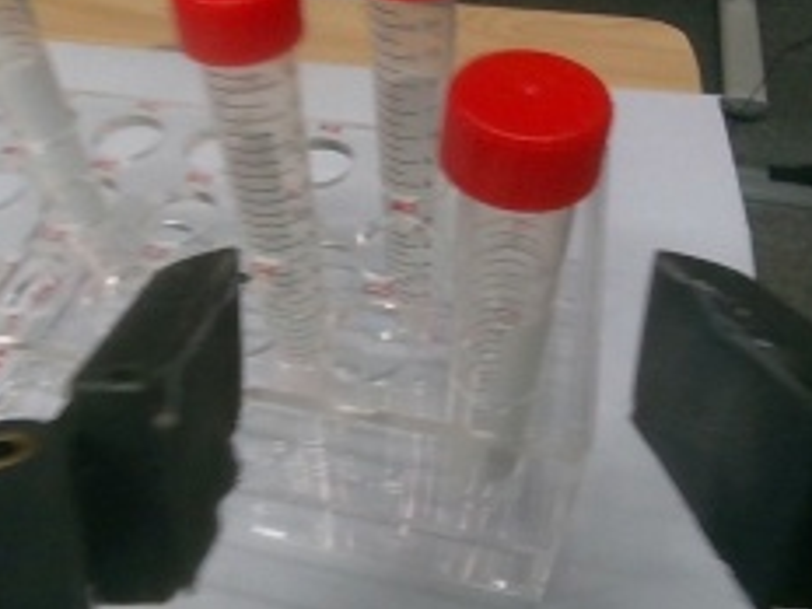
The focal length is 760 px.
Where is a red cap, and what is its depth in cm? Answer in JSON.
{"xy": [530, 110], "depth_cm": 9.0}
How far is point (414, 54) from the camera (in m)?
0.141
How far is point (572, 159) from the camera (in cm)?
9.1
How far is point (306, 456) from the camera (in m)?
0.191
